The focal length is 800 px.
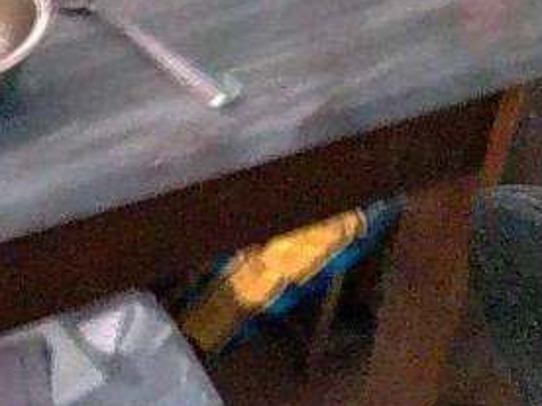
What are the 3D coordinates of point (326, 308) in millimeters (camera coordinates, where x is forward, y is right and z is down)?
(1108, 73, 141)

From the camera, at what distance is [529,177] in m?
0.506

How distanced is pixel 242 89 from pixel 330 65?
0.050 m

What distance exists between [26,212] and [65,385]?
56.4cm

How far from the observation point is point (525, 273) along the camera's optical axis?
0.095 metres

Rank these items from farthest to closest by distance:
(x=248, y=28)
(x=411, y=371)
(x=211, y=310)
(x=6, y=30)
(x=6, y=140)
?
1. (x=211, y=310)
2. (x=411, y=371)
3. (x=248, y=28)
4. (x=6, y=30)
5. (x=6, y=140)

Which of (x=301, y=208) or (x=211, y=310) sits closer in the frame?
(x=301, y=208)

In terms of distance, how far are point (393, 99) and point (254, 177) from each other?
0.230 ft

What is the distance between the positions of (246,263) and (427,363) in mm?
339

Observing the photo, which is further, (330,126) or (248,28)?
(248,28)

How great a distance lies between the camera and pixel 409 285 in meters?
0.584

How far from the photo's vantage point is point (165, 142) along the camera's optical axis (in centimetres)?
30.3

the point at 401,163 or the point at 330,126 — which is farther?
the point at 401,163

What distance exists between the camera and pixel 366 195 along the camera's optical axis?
1.378 feet

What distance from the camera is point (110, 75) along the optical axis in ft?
1.119

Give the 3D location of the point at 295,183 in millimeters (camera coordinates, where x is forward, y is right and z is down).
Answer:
(371, 11, -10)

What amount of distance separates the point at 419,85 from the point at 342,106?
4.4cm

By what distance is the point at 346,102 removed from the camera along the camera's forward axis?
340 mm

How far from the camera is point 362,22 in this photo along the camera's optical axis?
41.3cm

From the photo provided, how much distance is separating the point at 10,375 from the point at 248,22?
1.752ft

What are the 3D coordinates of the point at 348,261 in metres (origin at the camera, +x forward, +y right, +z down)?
(0.875, 0.080, 0.061)

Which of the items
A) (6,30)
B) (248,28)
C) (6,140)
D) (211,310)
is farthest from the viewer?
(211,310)

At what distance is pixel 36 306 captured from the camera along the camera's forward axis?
0.312 m
